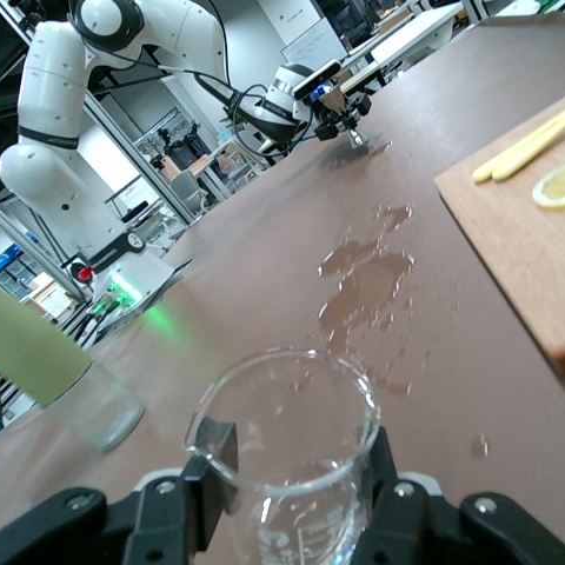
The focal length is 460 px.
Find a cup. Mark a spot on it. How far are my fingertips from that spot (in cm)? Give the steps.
Where the fingertips would meet: at (300, 450), depth ≈ 16.4 cm
Cup: at (301, 409), depth ≈ 15.9 cm
Ahead = object depth - fingertip depth = 15.9 - 16.4 = -0.5 cm
Right of the fingertips ≈ 0.1 cm
Down from the fingertips ≈ -1.6 cm
Total distance = sqrt(ahead^2 + right^2 + down^2) = sqrt((-0.5)^2 + 0.1^2 + (-1.6)^2) = 1.7 cm
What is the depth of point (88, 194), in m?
0.938
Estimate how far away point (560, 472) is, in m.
0.195
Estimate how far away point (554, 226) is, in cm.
30.5
